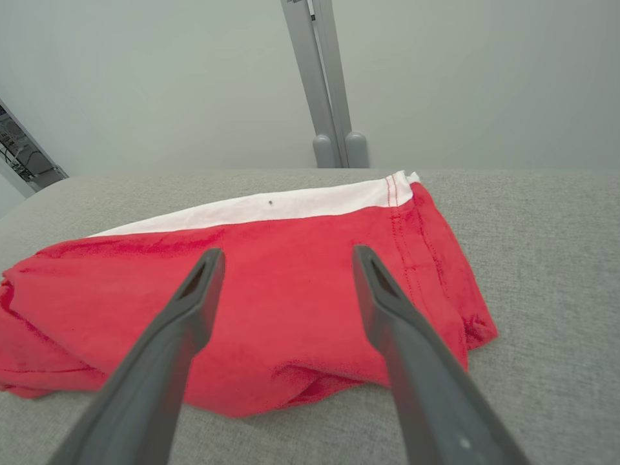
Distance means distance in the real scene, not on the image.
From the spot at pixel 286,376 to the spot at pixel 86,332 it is 11.6 cm.
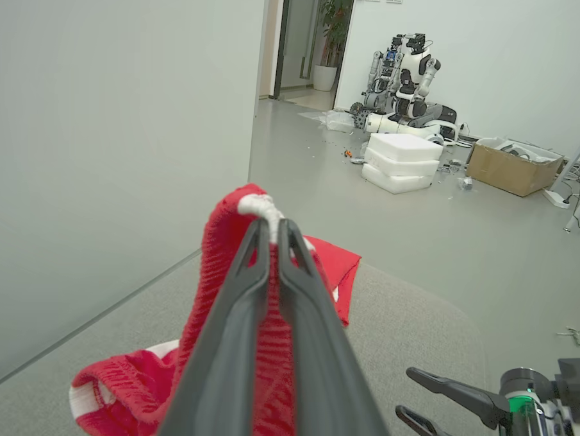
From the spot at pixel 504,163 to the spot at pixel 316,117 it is 182.7 cm.
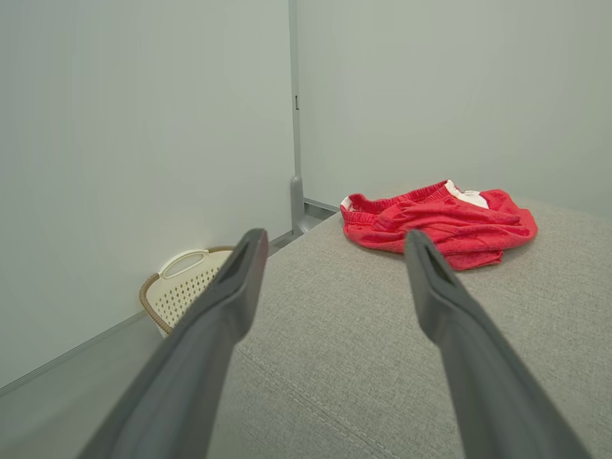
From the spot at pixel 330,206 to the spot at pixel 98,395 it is 85.3 cm.
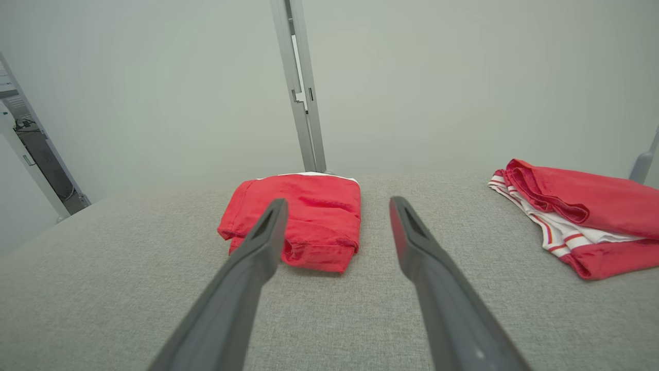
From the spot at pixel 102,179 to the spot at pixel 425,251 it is 135.1 cm.
